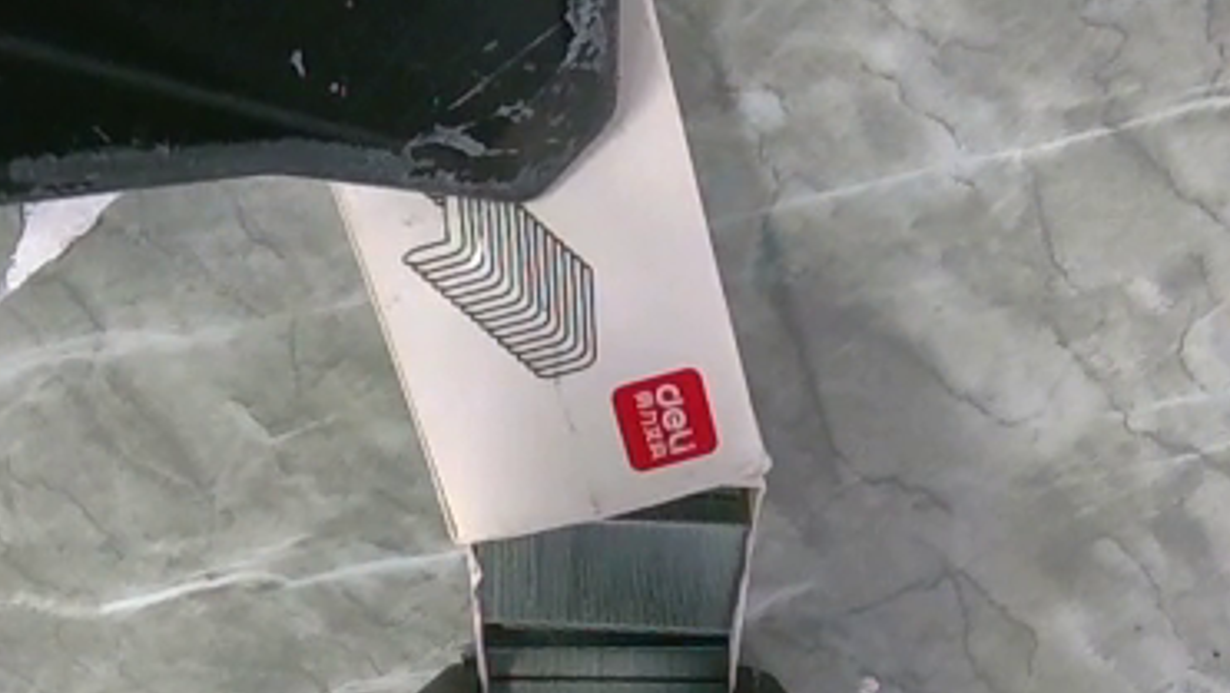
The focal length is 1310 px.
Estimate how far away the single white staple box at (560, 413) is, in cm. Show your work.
True span ~ 3.0 cm
Edge pixels: (423, 444), (743, 372)
Apparent span = sqrt((743 - 423)**2 + (444 - 372)**2) = 328 px
Distance from the camera = focal length * true span / apparent span = 1310 * 3.0 / 328 = 12.0 cm
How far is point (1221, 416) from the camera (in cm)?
13.6
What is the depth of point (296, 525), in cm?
14.3
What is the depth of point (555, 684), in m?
0.14
